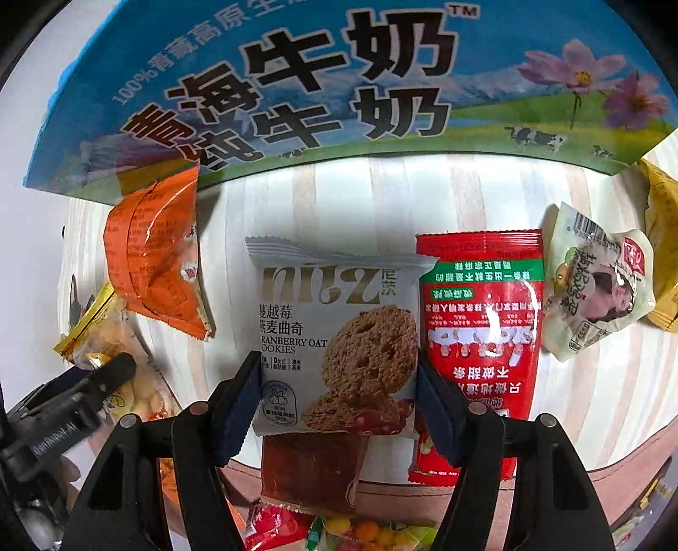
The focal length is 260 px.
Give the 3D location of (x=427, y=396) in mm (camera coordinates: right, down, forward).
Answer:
(32, 38, 82)

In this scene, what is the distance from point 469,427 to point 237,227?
0.133m

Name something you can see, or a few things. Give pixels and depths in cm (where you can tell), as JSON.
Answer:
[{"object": "white cranberry oat cookie packet", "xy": [339, 339], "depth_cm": 9.5}, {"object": "blue milk carton box", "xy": [339, 85]}, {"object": "red packet", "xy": [483, 339], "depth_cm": 9.5}, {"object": "dark brown packet", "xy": [312, 471], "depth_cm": 10.7}, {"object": "orange packet", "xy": [157, 254], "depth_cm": 10.6}, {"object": "yellow packet", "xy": [661, 246]}]

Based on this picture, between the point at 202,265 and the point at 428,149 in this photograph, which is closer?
the point at 428,149

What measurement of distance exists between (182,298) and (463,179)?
0.484ft

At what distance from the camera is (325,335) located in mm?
96

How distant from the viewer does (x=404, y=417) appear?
9.3 centimetres

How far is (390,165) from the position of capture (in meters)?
0.105

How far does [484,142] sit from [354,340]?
9.9 centimetres

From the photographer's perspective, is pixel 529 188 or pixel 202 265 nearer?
pixel 529 188

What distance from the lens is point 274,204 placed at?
0.120 m

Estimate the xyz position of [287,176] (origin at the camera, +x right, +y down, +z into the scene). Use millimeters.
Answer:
(-23, -54, 118)

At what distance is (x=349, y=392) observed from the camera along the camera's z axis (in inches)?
3.72

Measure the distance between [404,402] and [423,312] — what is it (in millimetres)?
37

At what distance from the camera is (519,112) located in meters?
0.061

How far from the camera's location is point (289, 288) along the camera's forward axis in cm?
9.8

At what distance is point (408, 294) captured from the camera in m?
0.094
